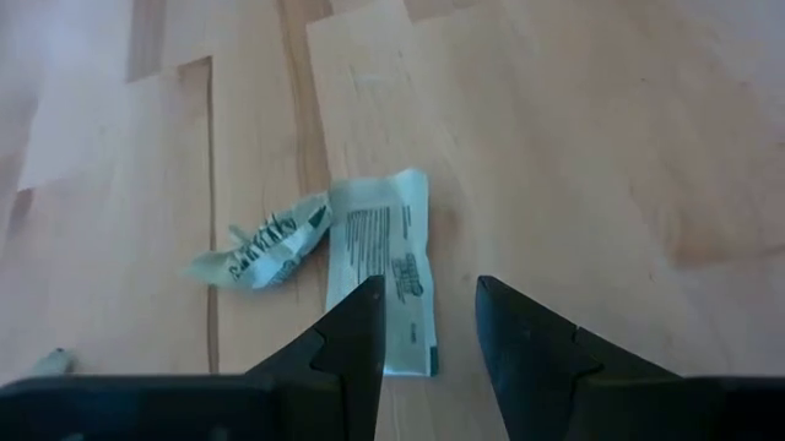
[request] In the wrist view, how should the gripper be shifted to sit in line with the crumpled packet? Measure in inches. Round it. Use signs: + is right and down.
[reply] -2, +0
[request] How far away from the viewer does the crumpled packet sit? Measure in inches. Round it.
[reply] 5
